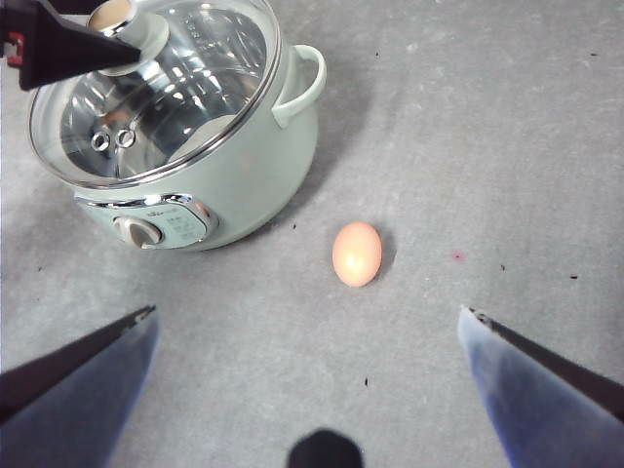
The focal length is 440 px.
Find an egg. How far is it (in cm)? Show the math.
Pixel: (356, 253)
Endpoints: (357, 221), (357, 287)
Size in pixels = 287 - 221 = 66 px
True size ~ 5.7 cm
Distance from the camera = focal length * true size / size in pixels = 440 * 5.7 / 66 = 38.0 cm
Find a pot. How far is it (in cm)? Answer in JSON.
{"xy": [176, 128], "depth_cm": 48.2}
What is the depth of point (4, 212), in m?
0.549
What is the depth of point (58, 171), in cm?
36.2
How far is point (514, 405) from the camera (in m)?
0.106
